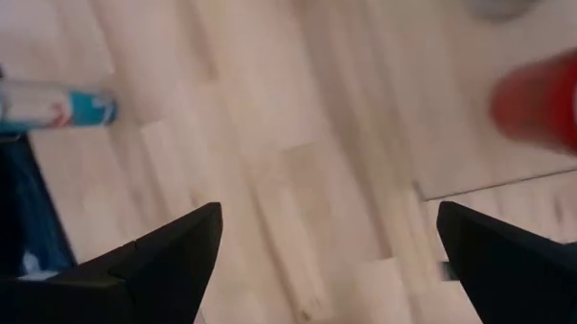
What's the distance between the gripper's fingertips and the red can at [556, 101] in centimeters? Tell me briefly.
13.9 cm from the fingertips.

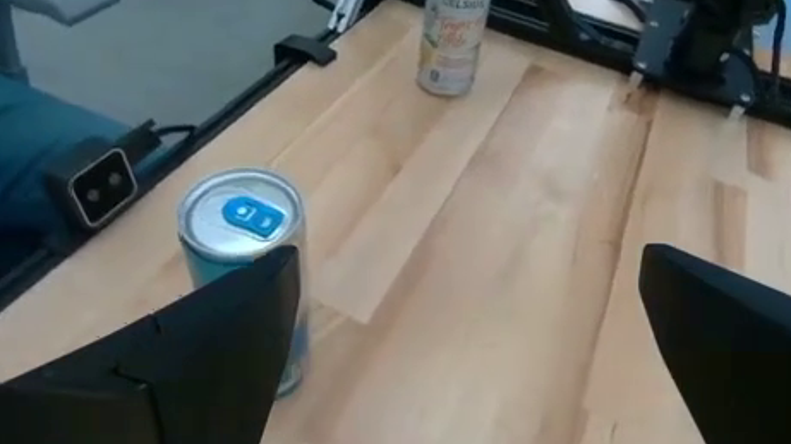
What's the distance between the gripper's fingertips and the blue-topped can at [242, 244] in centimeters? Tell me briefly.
14.9 cm from the fingertips.

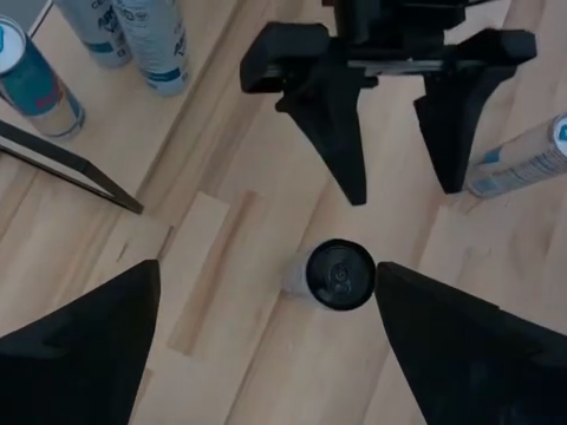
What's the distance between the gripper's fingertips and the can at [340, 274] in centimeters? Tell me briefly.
19.2 cm from the fingertips.

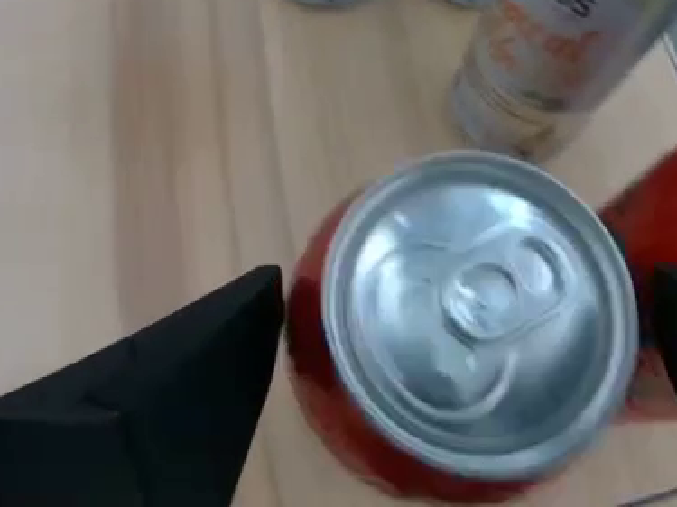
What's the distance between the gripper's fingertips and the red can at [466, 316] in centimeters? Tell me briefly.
1.6 cm from the fingertips.

